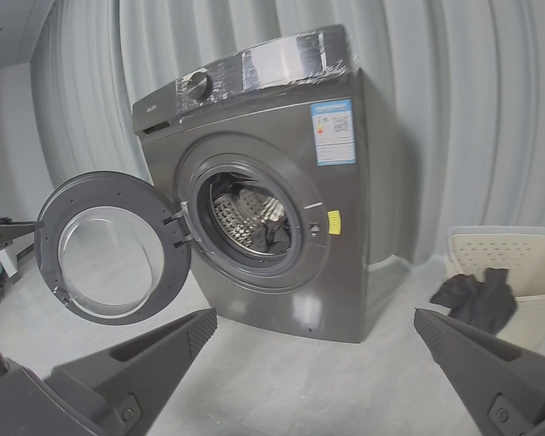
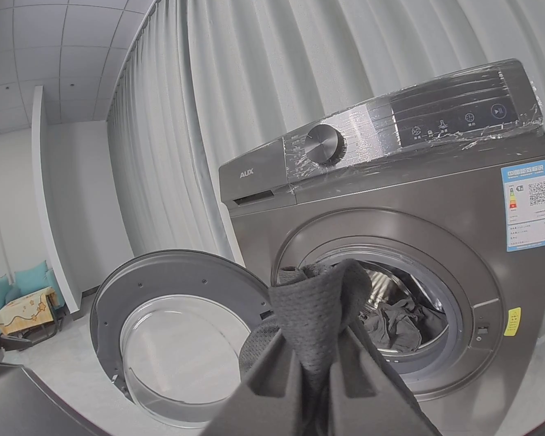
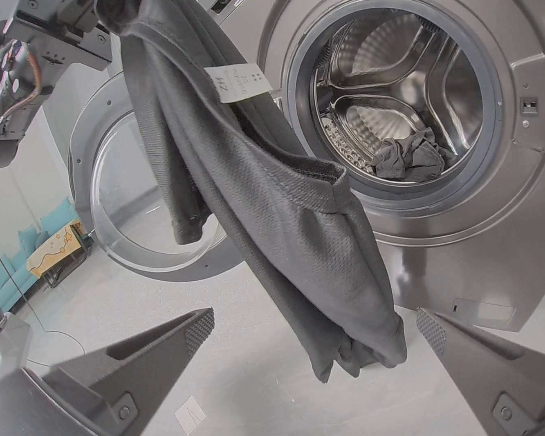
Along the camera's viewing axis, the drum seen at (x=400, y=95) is 42 cm out.
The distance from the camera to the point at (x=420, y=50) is 32 cm.
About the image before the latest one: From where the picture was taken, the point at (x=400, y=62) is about 51 cm away.
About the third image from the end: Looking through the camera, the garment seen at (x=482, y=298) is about 27 cm away.
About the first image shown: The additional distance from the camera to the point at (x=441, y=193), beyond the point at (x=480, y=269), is 21 cm.
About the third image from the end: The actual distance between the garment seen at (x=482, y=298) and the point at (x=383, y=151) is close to 58 cm.
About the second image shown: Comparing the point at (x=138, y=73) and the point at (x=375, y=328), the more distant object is the point at (x=138, y=73).
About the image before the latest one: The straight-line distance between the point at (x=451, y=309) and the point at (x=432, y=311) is 32 cm.
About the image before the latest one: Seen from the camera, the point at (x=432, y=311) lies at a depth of 47 cm.
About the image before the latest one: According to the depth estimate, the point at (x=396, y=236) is 28 cm from the camera.
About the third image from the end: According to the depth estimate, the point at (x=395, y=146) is 68 cm from the camera.
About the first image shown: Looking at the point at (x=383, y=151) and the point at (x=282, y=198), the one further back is the point at (x=383, y=151).
